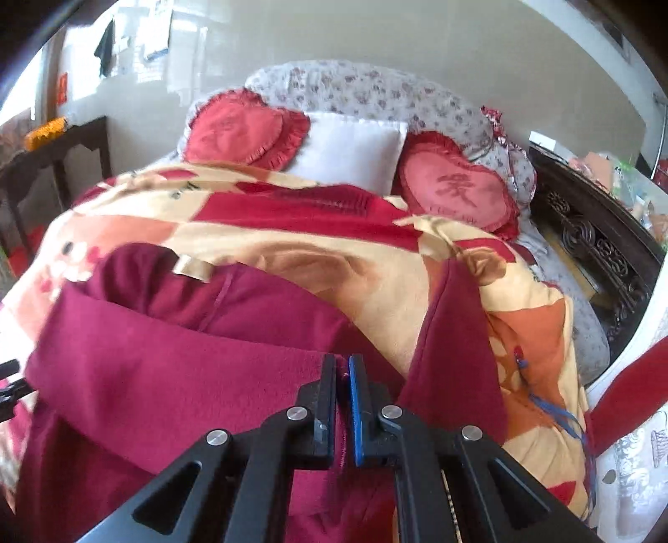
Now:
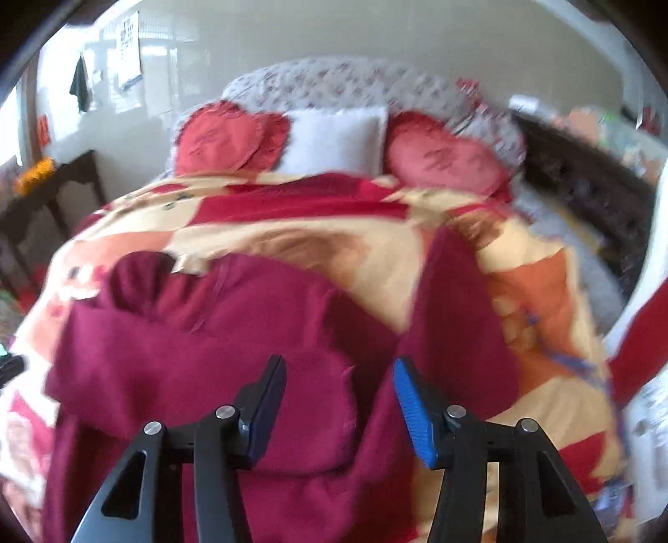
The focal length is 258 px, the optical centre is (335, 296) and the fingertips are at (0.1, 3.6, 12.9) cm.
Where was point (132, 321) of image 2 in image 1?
[123, 316]
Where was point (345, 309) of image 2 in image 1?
[353, 343]
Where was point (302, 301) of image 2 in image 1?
[308, 329]
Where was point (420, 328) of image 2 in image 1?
[423, 368]
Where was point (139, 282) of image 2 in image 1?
[134, 277]
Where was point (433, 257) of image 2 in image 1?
[441, 292]
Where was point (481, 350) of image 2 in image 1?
[473, 390]
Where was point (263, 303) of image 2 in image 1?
[266, 325]
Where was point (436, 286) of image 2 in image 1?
[441, 322]
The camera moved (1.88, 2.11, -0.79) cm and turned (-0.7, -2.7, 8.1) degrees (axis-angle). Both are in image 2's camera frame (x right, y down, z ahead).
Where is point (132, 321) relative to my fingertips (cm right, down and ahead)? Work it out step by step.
In image 1: (123, 316)
Lens distortion: too large to triangulate
Depth by eye ≈ 20.6 cm
Right of the camera ≈ -21.1 cm
Down from the camera ≈ 2.5 cm
Offset = (right, down, depth) − fingertips = (-21.1, 2.5, 20.6) − (0.1, 3.6, 12.9) = (-21.2, -1.1, 7.7) cm
Between the fingers? no
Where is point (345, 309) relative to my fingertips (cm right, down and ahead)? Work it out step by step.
In image 1: (353, 343)
Lens distortion: small
Without the rotation = (353, 343) rotated by (0.7, 2.7, -8.1) degrees = (371, 336)
Parallax in y = 336 − 309 = 27 px
Pixels from centre = 336 − 296 = 40 px
Depth = (focal length × move down − pixels from centre × move ahead) ÷ parallax = (258 × 2.11 − 40 × (-0.79)) ÷ 27 = (544.38 − (-31.6)) ÷ 27 = 575.98 ÷ 27 = 21.3 cm
Right of the camera = (x − centre x) × depth ÷ focal length = (345 − 335) × 21.3 ÷ 258 = 0.8 cm
Down from the camera = (y − centre y) × depth ÷ focal length = (309 − 296) × 21.3 ÷ 258 = 1.1 cm
Offset = (right, down, depth) − fingertips = (0.8, 1.1, 21.3) − (0.1, 3.6, 12.9) = (0.7, -2.5, 8.4) cm
Between the fingers? no
